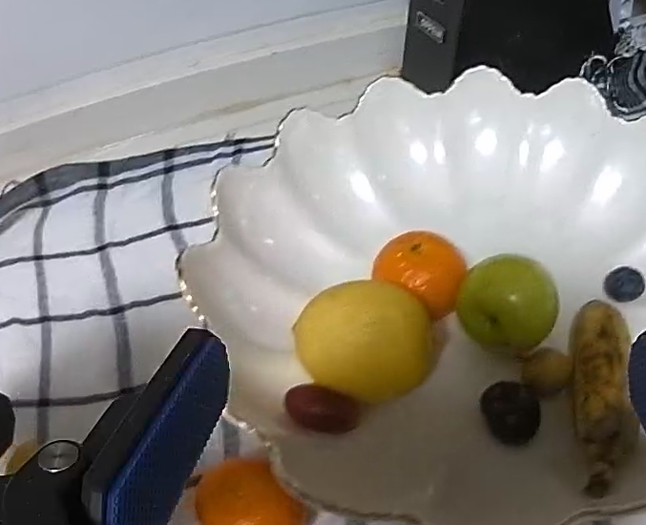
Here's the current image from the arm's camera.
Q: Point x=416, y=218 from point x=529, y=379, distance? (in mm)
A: Around 137 millimeters.
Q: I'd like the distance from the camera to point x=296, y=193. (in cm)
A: Around 34.3 centimeters.
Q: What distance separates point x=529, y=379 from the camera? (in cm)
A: Around 25.5 centimeters.
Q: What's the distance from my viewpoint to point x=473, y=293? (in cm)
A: Around 26.7 centimeters.
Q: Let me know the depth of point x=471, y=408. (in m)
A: Around 0.266 meters.
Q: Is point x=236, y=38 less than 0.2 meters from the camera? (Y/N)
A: N.
